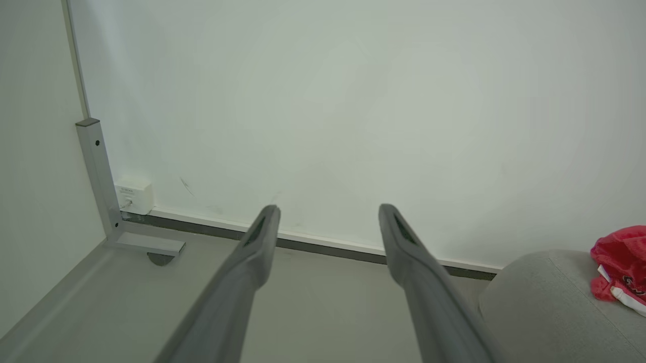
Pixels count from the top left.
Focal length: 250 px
Find the depth of the seat at <545, 308>. [millimeters] A rough figure will do.
475 mm
Find the depth of pixel <542, 174>. [millimeters] A rough figure will do.
689 mm
Find the depth of pixel <554, 335>. [millimeters] A rough figure will do.
443 mm
Find the depth of pixel <284, 331>. [millimeters] A rough figure will do.
592 mm
